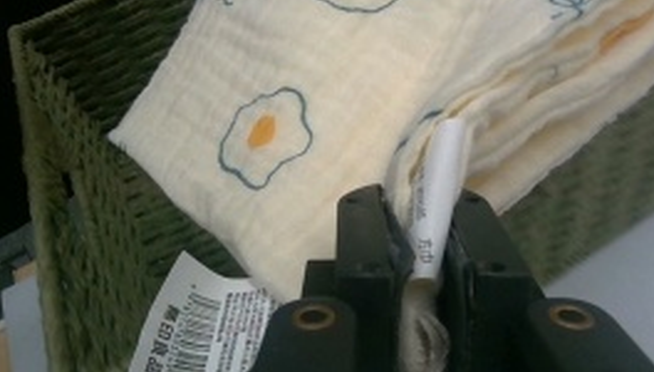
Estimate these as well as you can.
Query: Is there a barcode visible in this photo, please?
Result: Yes, there is a barcode visible on a white tag.
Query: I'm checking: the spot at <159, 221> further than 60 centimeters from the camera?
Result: No
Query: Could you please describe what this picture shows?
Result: A dark gripper is holding a white label by a cream cloth with blue-outlined, orange-centred shapes, with a green woven basket and a barcoded tag also in view.
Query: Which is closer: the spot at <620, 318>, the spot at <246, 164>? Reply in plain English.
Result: Between the spot at <620, 318> and the spot at <246, 164>, the one that comes first in depth is the spot at <246, 164>.
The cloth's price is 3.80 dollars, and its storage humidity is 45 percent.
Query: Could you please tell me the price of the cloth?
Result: The price of the cloth is 3.80 dollars.
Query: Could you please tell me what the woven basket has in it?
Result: A folded cream cloth is in the woven basket.
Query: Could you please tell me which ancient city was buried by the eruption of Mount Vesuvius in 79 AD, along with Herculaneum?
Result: Pompeii was buried by the eruption of Mount Vesuvius in 79 AD.
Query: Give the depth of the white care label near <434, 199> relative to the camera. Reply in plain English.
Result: The camera depth at the white care label near <434, 199> is 9.0 centimeters.
